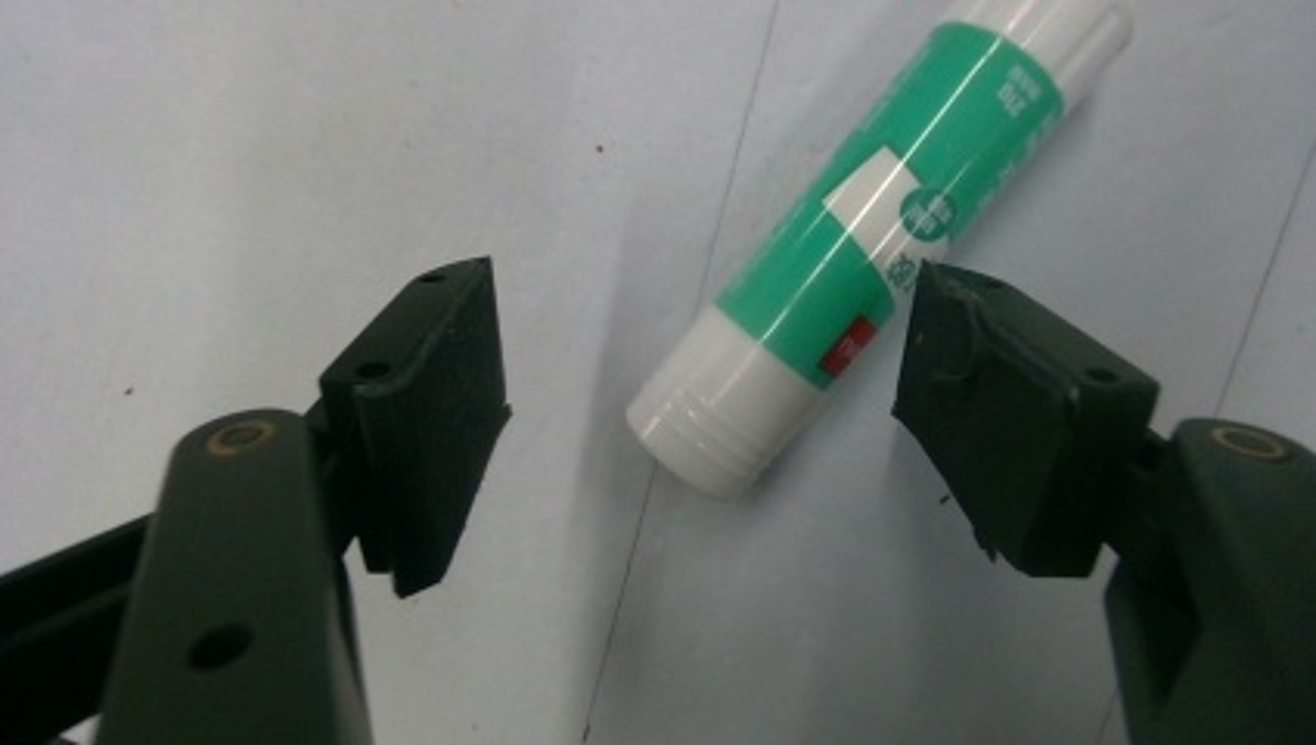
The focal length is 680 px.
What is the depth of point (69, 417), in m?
0.16
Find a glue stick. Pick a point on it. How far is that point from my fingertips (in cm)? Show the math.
Where the fingertips would meet: at (688, 343), depth ~ 10.8 cm
Glue stick: at (1013, 60), depth ~ 9.6 cm
Forward = object depth - fingertip depth = 9.6 - 10.8 = -1.2 cm
Right of the fingertips ~ 4.6 cm
Down from the fingertips ~ -4.0 cm
Distance = sqrt(forward**2 + right**2 + down**2) = sqrt((-1.2)**2 + 4.6**2 + (-4.0)**2) = 6.2 cm
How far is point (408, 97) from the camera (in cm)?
13.9
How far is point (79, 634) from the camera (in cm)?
6.4
